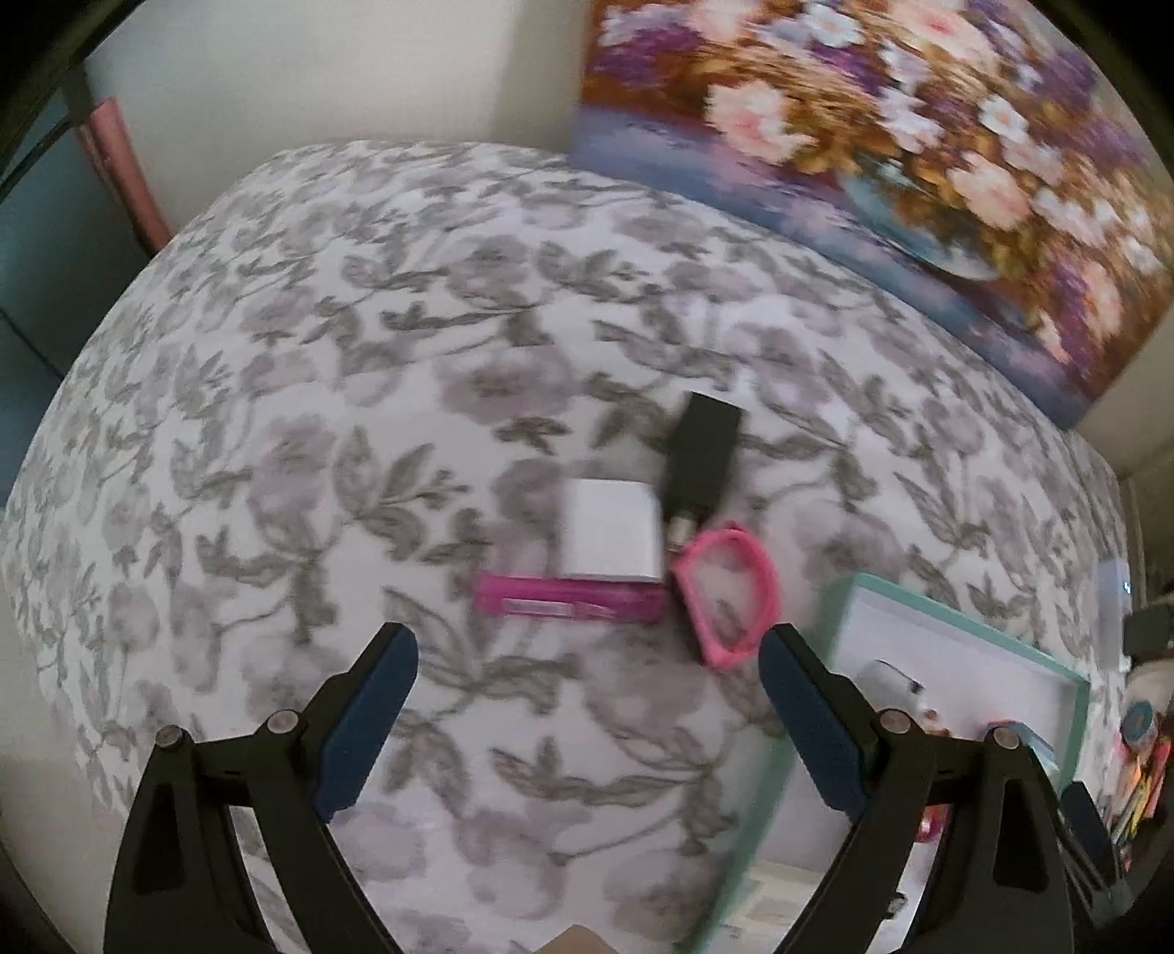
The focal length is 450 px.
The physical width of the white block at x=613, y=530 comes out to 4 cm.
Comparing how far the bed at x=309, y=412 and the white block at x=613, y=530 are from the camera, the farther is the bed.
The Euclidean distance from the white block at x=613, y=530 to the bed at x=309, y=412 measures 19 cm.
